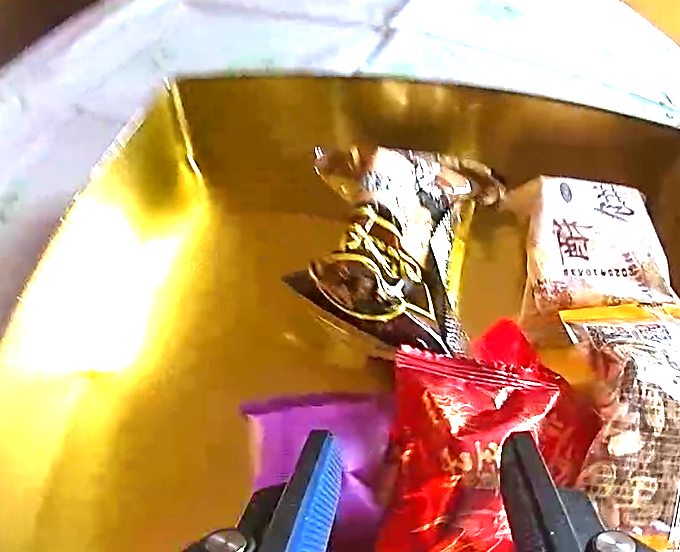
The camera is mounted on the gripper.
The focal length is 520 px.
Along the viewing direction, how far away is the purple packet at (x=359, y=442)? About 5.8 inches.
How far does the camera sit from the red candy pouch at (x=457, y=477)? About 5.0 inches.
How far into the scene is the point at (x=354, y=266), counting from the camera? About 7.0 inches.
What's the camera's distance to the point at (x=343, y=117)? About 9.8 inches.
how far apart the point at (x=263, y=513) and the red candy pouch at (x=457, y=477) About 2.3 inches.
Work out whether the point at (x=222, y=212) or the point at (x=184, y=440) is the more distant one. The point at (x=222, y=212).
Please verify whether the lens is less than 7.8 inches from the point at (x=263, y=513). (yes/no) Yes.
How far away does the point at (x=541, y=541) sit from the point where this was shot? About 2.9 inches.
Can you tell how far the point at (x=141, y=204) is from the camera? About 9.2 inches.
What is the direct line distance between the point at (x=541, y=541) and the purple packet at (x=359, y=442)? About 3.1 inches.
